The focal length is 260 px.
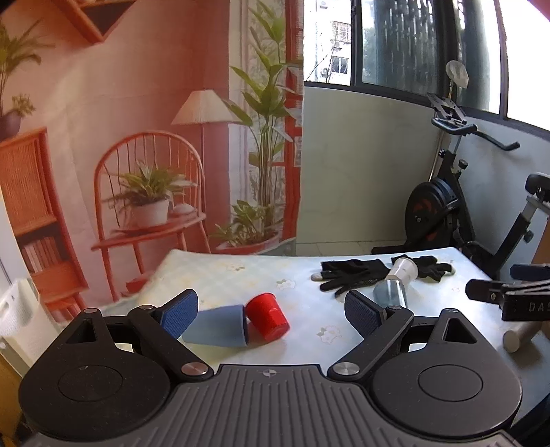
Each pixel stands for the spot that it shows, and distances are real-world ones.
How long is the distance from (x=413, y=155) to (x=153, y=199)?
153.9 centimetres

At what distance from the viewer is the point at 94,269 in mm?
761

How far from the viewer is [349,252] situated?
163.0cm

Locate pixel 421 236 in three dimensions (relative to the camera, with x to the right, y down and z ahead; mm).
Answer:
(891, 20, 1345)

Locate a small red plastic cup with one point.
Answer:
(268, 316)

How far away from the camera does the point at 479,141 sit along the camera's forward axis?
3.471 ft

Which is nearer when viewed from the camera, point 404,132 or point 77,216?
point 77,216

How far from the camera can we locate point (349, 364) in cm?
6.2

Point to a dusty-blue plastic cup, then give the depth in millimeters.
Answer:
[216,325], 378 millimeters

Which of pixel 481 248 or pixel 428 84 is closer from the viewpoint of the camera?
pixel 481 248

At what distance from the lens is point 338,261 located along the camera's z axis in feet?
2.021

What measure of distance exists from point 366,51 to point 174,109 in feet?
4.318

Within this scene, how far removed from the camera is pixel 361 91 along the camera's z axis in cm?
130.7

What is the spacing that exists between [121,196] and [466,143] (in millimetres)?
1796

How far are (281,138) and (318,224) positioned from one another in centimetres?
69.9

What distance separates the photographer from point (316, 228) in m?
1.629

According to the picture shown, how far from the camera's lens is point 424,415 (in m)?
0.038

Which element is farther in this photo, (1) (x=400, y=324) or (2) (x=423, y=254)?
(2) (x=423, y=254)

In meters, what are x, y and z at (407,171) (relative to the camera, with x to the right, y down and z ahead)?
(0.904, -0.406, 1.509)
